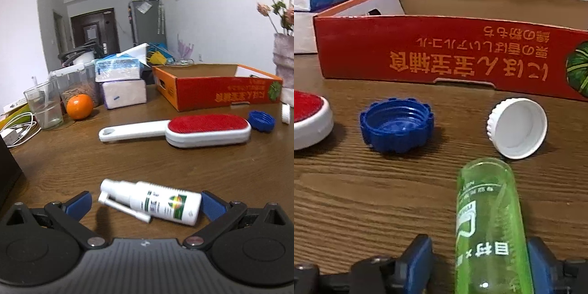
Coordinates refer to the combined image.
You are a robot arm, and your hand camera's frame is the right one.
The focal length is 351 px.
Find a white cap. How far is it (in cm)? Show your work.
Position in the image: (518, 128)
Opposite edges: (516, 98), (516, 160)
Span in pixels = 160 - 98 = 62 px
True span ≈ 4.3 cm
Distance from the camera = focal length · true span / span in pixels = 351 · 4.3 / 62 = 24.3 cm
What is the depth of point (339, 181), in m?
0.21
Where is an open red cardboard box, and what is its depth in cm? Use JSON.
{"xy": [478, 62], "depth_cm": 31.6}
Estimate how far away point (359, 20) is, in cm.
30.4
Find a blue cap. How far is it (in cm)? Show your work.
Position in the image: (397, 127)
Opposite edges: (360, 125), (434, 125)
Span in pixels = 434 - 360 = 74 px
True span ≈ 5.1 cm
Distance from the camera = focal length · true span / span in pixels = 351 · 5.1 / 74 = 24.2 cm
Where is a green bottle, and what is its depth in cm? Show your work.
Position in the image: (489, 235)
Opposite edges: (456, 249), (527, 249)
Span in pixels = 527 - 456 = 71 px
True span ≈ 2.6 cm
Distance from the camera = focal length · true span / span in pixels = 351 · 2.6 / 71 = 12.9 cm
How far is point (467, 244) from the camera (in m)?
0.13
